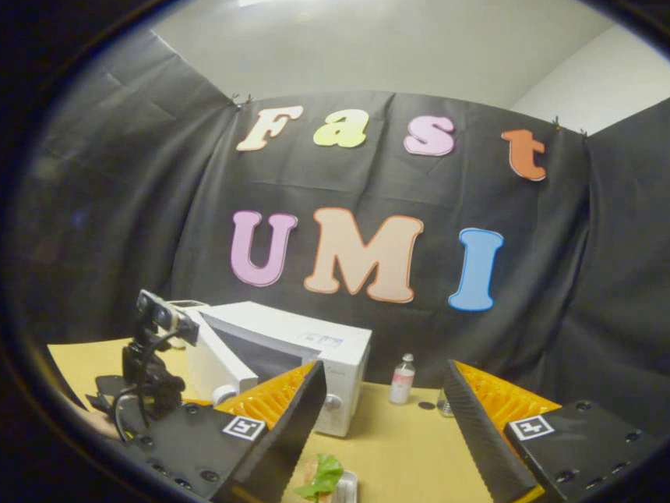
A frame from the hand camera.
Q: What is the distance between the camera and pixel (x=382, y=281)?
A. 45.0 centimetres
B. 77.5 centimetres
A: B.
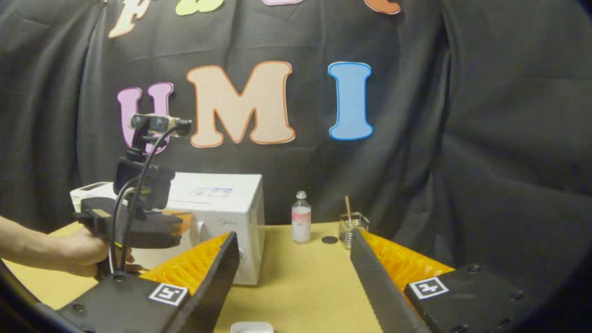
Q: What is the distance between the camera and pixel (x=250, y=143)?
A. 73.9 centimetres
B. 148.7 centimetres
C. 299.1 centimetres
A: A.
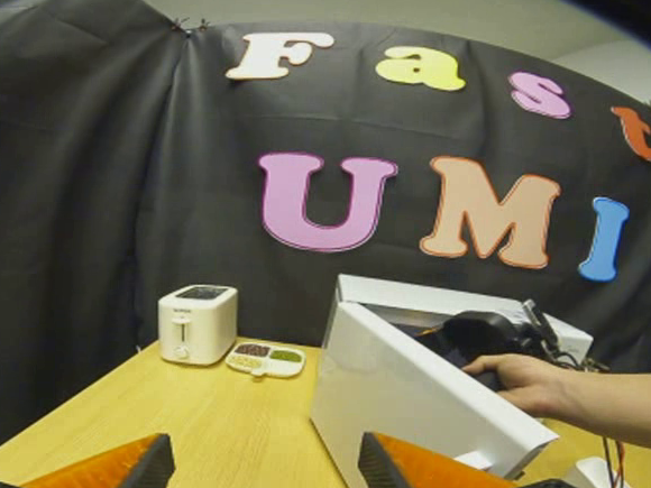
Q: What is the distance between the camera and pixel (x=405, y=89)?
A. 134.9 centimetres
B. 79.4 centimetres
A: B.
